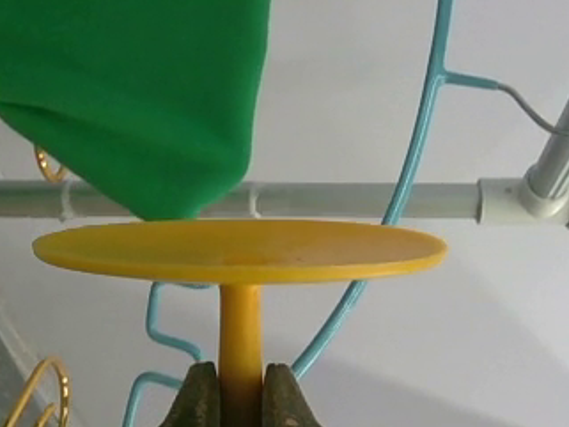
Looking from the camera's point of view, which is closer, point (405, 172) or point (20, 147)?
point (405, 172)

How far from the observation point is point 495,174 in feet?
2.068

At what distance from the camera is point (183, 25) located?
0.962ft

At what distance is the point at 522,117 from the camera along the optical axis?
0.589 metres

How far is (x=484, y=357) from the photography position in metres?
0.822

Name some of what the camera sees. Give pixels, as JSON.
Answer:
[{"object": "yellow wine glass", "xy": [240, 250]}]

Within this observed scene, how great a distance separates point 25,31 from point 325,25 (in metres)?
0.303

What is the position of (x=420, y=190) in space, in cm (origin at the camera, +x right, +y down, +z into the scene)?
(7.6, -1.2, 39.6)

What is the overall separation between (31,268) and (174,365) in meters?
0.235

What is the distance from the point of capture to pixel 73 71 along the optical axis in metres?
0.288

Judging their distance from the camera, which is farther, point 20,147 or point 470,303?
point 470,303

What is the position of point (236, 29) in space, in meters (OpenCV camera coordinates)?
(-0.020, -0.076, 0.296)

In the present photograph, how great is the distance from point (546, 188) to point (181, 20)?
202mm

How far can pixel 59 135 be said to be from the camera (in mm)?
291

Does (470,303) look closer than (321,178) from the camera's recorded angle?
No

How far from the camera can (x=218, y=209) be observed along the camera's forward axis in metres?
0.409

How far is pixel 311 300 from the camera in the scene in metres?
0.768

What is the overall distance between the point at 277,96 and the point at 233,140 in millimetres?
302
